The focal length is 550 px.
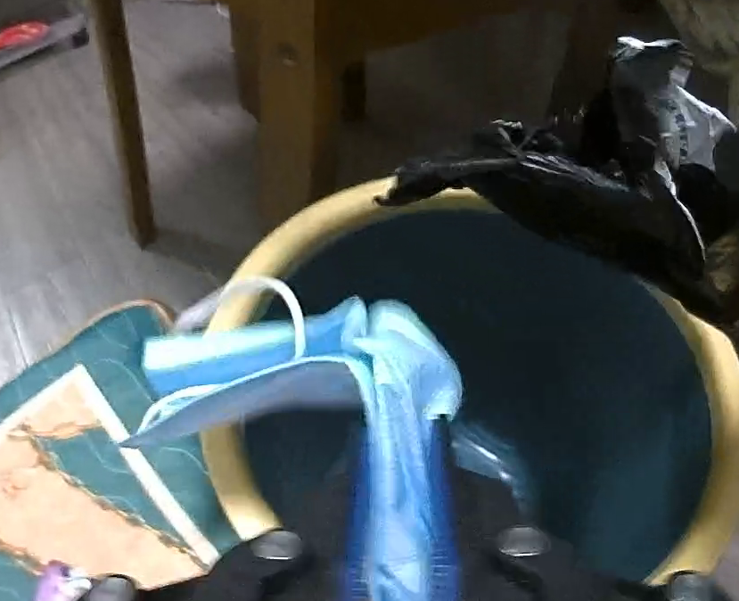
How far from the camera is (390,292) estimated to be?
341 mm

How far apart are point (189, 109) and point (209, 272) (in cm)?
38.3

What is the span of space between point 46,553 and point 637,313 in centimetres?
33.3

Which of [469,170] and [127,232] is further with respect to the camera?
[127,232]

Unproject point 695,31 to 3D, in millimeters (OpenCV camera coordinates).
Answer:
(207, -175, 276)

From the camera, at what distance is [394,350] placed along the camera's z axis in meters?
0.13

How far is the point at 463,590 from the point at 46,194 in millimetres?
833

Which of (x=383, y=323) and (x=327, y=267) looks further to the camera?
(x=327, y=267)

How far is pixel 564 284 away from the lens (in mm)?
326

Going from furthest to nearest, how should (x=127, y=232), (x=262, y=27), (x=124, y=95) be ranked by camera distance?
(x=127, y=232)
(x=124, y=95)
(x=262, y=27)

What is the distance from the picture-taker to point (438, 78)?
0.92 m

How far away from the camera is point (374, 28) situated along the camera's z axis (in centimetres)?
26.4

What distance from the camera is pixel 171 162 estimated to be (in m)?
0.75

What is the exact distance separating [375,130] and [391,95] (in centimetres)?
10.9

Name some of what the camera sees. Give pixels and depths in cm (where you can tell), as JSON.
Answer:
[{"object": "black bag", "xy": [590, 195]}, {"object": "wooden chair", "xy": [295, 9], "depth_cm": 23.4}, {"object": "blue face mask", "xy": [402, 364], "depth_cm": 13.0}]

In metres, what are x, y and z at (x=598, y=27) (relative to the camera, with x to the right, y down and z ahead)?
(0.214, -0.261, 0.442)

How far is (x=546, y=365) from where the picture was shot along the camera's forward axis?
0.37m

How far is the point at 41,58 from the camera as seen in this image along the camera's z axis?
1.02 meters
